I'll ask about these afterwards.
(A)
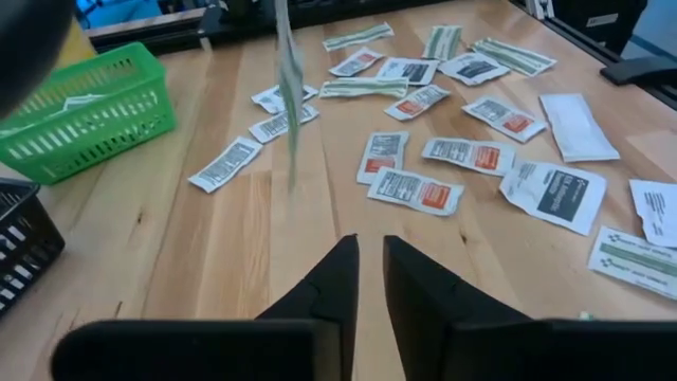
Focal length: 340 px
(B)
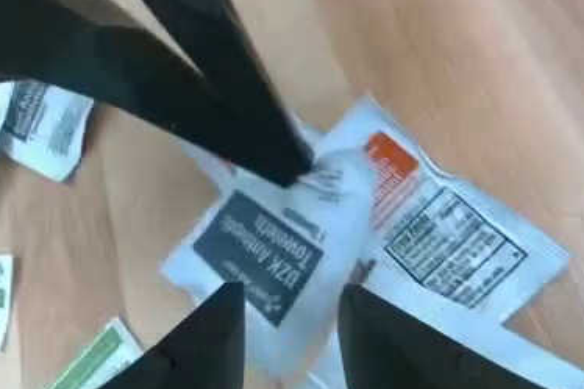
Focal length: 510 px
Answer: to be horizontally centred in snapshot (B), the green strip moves right.
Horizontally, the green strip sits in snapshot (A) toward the right.
